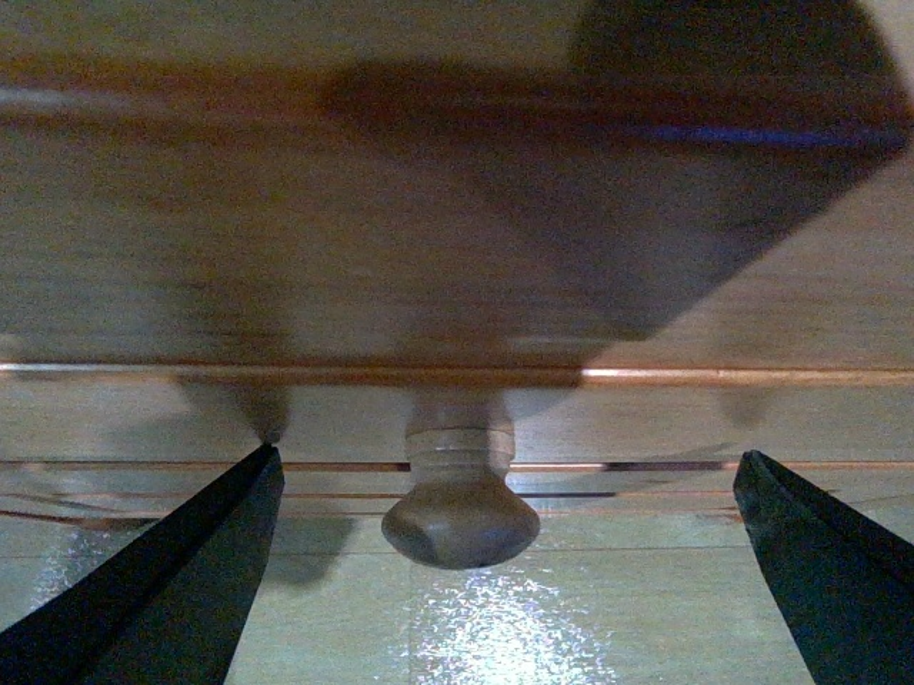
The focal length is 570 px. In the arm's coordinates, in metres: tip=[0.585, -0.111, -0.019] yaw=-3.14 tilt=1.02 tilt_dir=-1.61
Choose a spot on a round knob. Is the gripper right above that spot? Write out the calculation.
Round knob: at (460, 503)
Spot straight below the gripper: (506, 470)
Offset right in the picture ≈ -0.009 m
Offset up in the picture ≈ -0.007 m
Picture right, in the arm's axes = (cos(yaw), sin(yaw)) = (cos(-3.14), sin(-3.14)) = (-1.000, -0.002)
Picture up, in the arm's axes = (-sin(yaw), cos(yaw)) = (0.002, -1.000)
Move = offset right × picture right + offset up × picture up = -0.009 × (-1.000, -0.002) + (-0.007) × (0.002, -1.000) = (0.009, 0.007) m
Goal = tip + move = (0.585, -0.111) + (0.009, 0.007) = (0.594, -0.104) m
Distance to move = √(0.009² + 0.007²) = 0.011 m
Lined up (within 0.02 m)? 0.011 < 0.02, so yes
